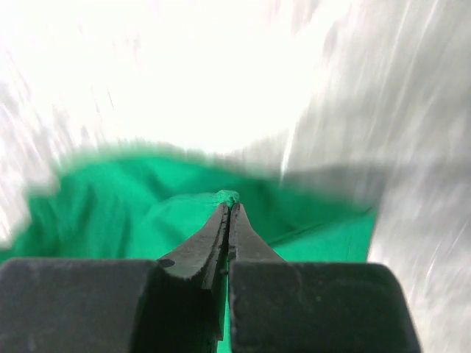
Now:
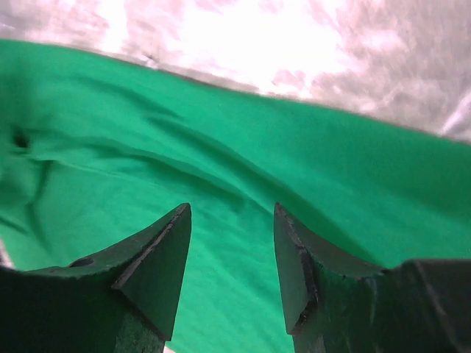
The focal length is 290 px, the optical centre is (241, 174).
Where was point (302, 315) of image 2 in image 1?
on the gripper
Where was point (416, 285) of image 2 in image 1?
on the gripper
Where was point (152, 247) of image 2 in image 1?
on the gripper
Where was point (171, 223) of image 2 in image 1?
on the gripper
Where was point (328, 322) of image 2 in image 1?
on the gripper
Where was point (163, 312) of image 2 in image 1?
on the gripper
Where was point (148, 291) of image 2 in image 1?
on the gripper
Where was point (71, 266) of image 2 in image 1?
on the gripper
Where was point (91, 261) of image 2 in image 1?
on the gripper
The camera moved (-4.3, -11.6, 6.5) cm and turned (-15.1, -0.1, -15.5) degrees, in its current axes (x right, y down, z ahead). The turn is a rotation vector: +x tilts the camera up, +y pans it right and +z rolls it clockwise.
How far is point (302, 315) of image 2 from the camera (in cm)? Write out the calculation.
In image 1: it moves with the camera, so can't triangulate
Estimated depth ~ 7.7 cm
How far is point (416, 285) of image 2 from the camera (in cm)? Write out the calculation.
In image 1: it moves with the camera, so can't triangulate
Estimated depth ~ 3.3 cm
